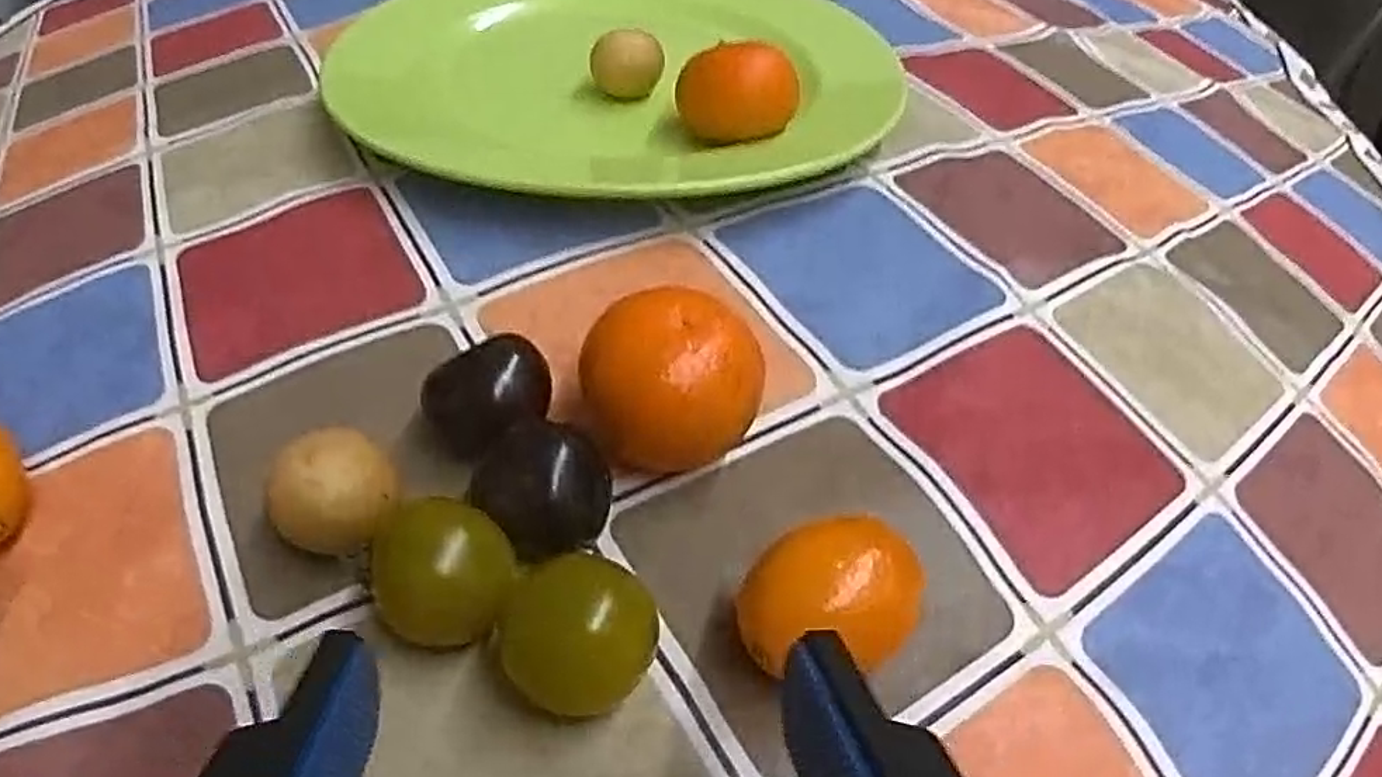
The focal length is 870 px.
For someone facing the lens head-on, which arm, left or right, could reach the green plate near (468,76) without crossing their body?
Right.

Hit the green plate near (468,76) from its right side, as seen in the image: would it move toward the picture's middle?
No.

